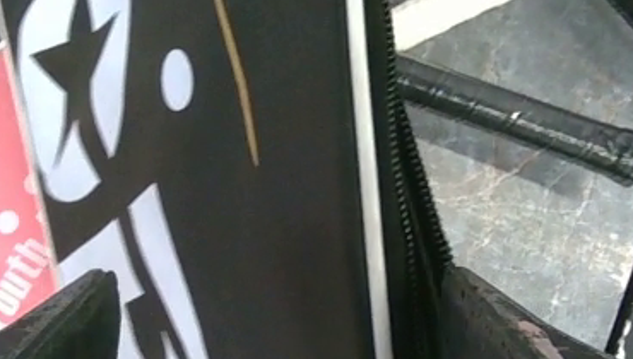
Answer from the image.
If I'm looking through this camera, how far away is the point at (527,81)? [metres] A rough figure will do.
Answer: Approximately 0.45 m.
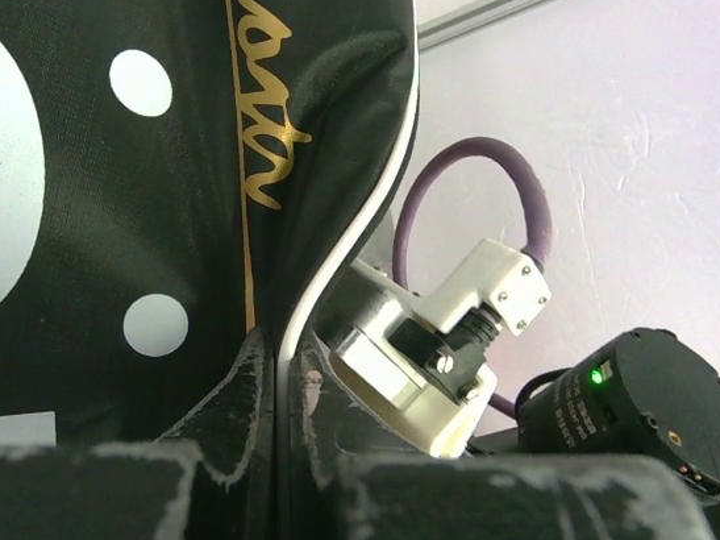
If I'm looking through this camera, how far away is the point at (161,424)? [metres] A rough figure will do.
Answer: Approximately 0.16 m.
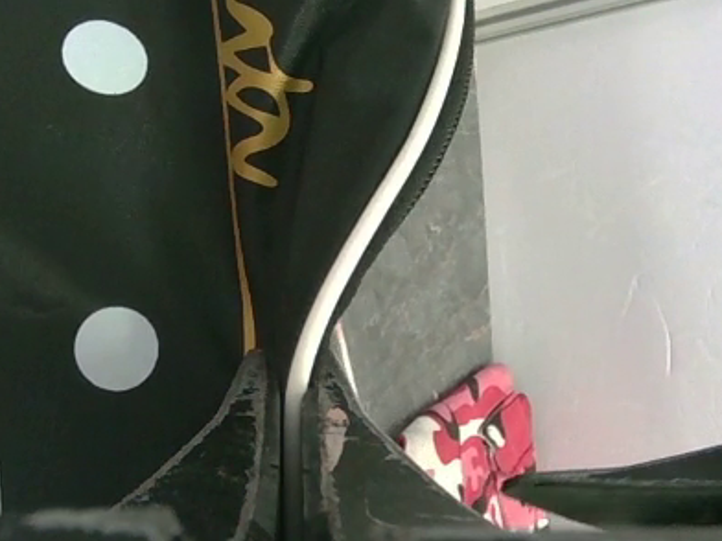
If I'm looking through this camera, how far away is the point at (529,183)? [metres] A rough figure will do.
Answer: Approximately 0.87 m.
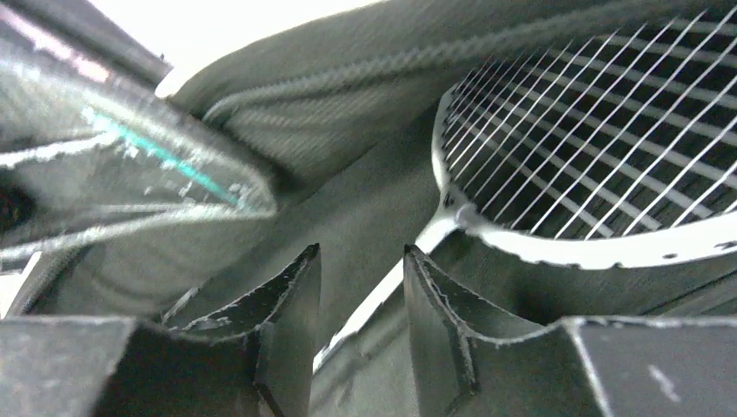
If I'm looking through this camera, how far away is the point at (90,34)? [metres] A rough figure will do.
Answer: Approximately 0.08 m.
